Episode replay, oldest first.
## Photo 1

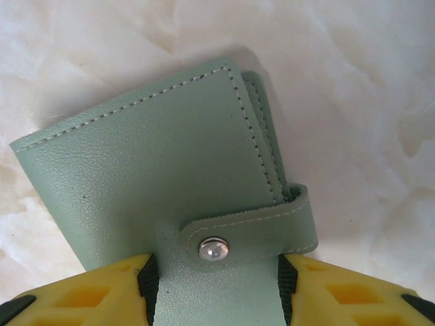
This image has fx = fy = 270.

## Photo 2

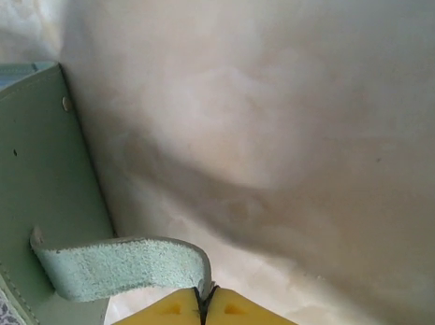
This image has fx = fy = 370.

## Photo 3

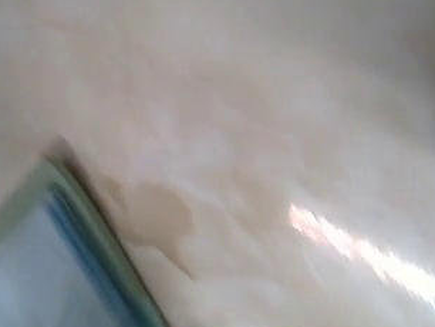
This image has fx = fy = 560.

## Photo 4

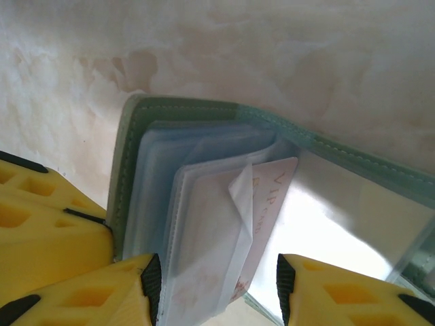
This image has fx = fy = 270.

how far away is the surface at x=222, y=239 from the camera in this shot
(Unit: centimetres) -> The depth is 10.2 centimeters.
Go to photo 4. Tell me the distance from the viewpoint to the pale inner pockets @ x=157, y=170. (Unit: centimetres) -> About 7.6 centimeters.
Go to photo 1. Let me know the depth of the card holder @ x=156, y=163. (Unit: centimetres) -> Approximately 8.0 centimeters.
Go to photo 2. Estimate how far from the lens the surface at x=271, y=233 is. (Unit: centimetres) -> The surface at x=271, y=233 sits about 9.8 centimeters away.
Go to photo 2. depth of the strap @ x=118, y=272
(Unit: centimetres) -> Around 11.0 centimeters.
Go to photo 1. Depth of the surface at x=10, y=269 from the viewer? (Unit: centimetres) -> 11.4 centimeters.
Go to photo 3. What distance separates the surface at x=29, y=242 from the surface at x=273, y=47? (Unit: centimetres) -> About 12.8 centimeters apart.
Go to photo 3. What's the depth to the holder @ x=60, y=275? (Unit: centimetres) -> I'd say 20.1 centimeters.
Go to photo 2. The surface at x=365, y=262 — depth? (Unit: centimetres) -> It's roughly 7.9 centimeters from the lens.
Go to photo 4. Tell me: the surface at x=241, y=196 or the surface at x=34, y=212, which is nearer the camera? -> Going with the surface at x=34, y=212.
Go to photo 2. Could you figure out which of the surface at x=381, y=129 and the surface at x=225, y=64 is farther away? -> The surface at x=225, y=64 is further.
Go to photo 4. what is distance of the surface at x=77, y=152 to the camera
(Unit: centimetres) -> 21.7 centimeters, roughly.
